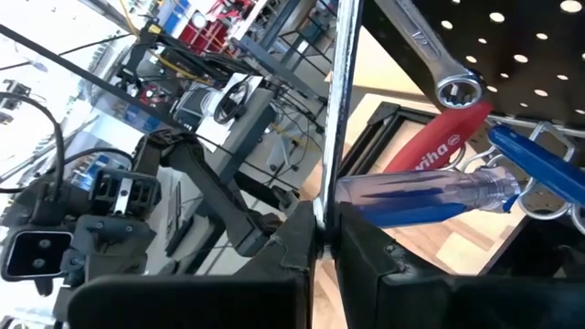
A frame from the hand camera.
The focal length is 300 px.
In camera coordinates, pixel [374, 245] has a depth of 7.1cm.
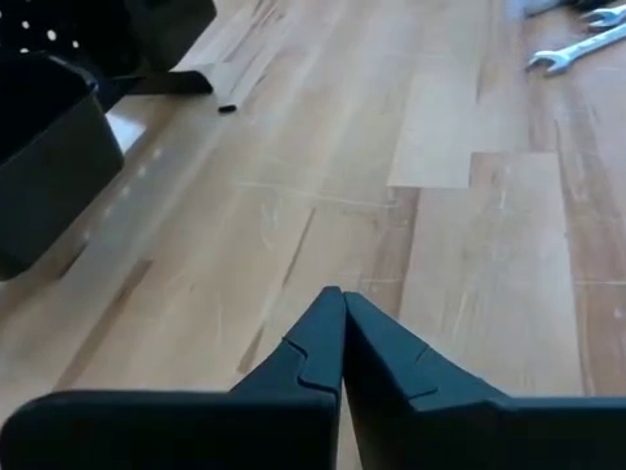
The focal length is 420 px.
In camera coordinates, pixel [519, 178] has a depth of 22.4cm.
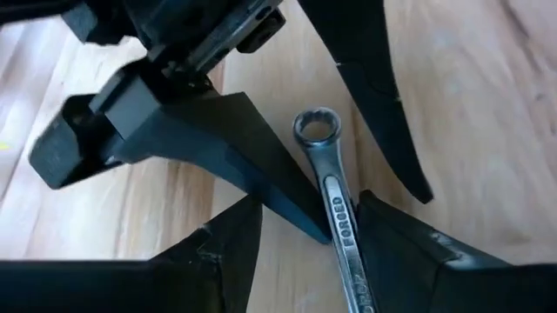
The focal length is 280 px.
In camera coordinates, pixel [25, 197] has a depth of 18.5cm.
